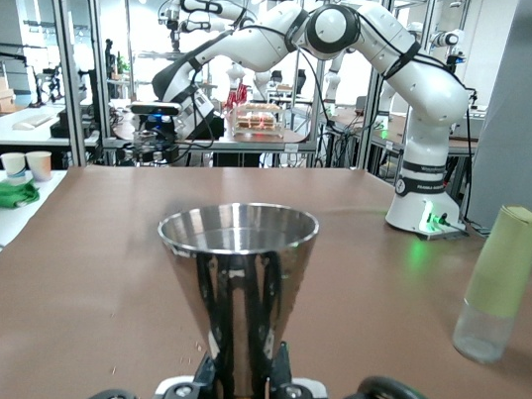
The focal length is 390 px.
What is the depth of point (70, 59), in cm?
130.6
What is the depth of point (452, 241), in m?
1.019
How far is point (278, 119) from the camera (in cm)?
237.5
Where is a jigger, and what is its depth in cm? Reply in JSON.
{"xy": [239, 255], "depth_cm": 10.0}
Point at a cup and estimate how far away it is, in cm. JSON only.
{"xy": [38, 159], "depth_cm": 125.6}
